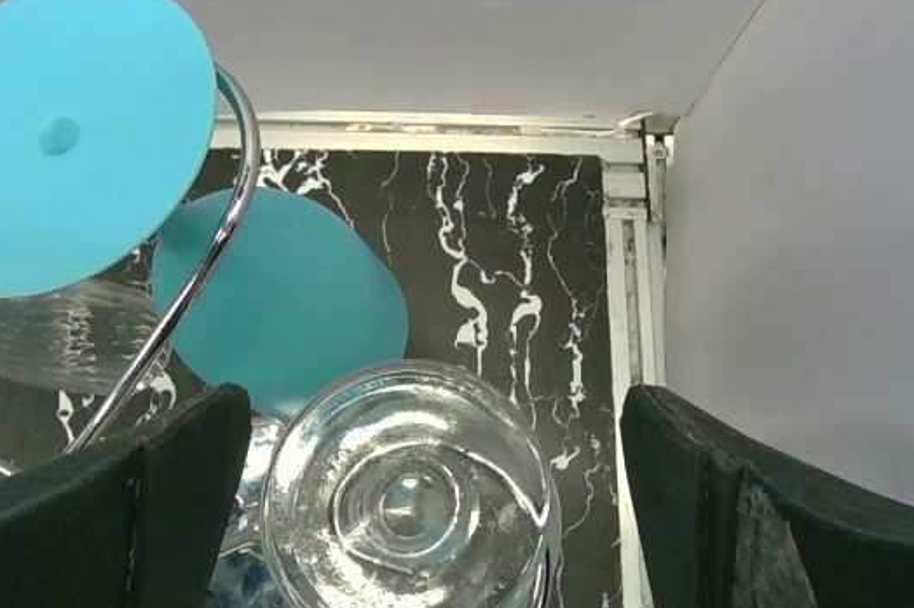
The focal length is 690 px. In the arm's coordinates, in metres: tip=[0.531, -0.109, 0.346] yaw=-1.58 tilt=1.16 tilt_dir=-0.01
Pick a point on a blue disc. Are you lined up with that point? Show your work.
Blue disc: at (65, 110)
Going straight down, the gripper lands at: (437, 478)
Error right in the image ≈ -0.081 m
Error up in the image ≈ 0.058 m
Image right, in the arm's axes = (cos(yaw), sin(yaw)) = (cos(-1.58), sin(-1.58)) = (-0.009, -1.000)
Image up, in the arm's axes = (-sin(yaw), cos(yaw)) = (1.000, -0.009)
Move = error right · image right + error up · image up = -0.081 · (-0.009, -1.000) + 0.058 · (1.000, -0.009) = (0.059, 0.080) m
Target = tip + move = (0.531, -0.109) + (0.059, 0.080) = (0.590, -0.029) m
Length of the move = √(0.059² + 0.080²) = 0.099 m
Lined up (within 0.02 m)? 0.099 ≥ 0.02, so no
